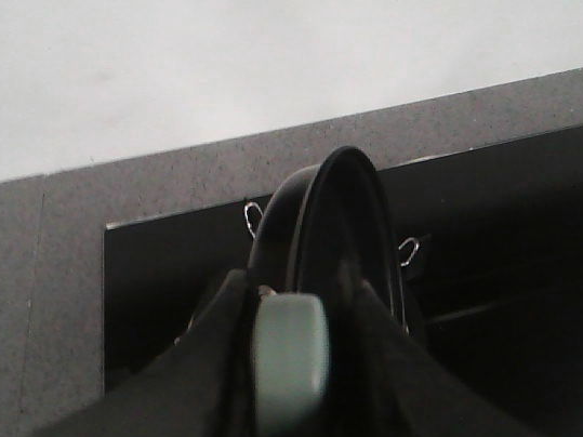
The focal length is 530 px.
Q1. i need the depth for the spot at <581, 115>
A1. 60.1 cm.

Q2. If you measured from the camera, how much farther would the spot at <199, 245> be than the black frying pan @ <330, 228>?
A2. 26.8 cm.

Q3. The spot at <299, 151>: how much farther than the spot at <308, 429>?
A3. 48.6 cm.

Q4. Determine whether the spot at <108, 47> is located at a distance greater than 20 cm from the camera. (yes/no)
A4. Yes.

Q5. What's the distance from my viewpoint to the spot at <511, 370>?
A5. 39.2 cm.

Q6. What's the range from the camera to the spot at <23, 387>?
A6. 41.0 cm.

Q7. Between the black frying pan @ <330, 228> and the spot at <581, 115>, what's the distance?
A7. 50.6 cm.

